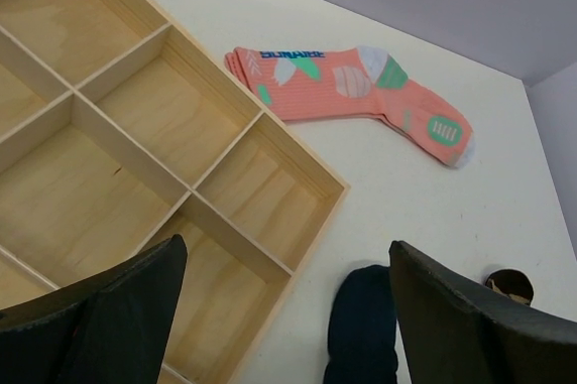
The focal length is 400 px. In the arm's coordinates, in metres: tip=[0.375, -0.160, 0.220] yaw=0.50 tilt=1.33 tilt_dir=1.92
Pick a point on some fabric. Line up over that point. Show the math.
Fabric: at (304, 85)
Spot straight below the gripper: (158, 309)
Offset right in the image ≈ 0.115 m
Offset up in the image ≈ 0.255 m
Image right, in the arm's axes = (cos(yaw), sin(yaw)) = (cos(0.50), sin(0.50)) = (0.878, 0.479)
Image up, in the arm's axes = (-sin(yaw), cos(yaw)) = (-0.479, 0.878)
Move = offset right * image right + offset up * image up = 0.115 * (0.878, 0.479) + 0.255 * (-0.479, 0.878) = (-0.021, 0.279) m
New position = tip + move = (0.375, -0.160) + (-0.021, 0.279) = (0.354, 0.119) m
Distance to move = sqrt((-0.021)^2 + 0.279^2) = 0.280 m
Already lined up (within 0.02 m)? 0.280 >= 0.02, so no
